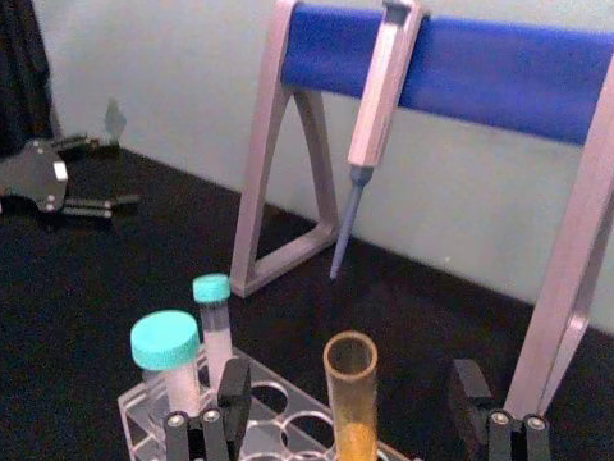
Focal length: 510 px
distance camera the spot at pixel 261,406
33.4 cm
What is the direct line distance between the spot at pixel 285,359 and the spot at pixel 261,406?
9.9 cm
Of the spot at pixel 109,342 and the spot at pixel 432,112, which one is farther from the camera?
the spot at pixel 109,342
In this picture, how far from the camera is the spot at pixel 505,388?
39.9 cm
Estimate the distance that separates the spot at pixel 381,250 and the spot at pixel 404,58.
28.0 cm
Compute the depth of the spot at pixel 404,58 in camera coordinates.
35.1 cm
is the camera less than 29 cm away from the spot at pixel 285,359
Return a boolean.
false
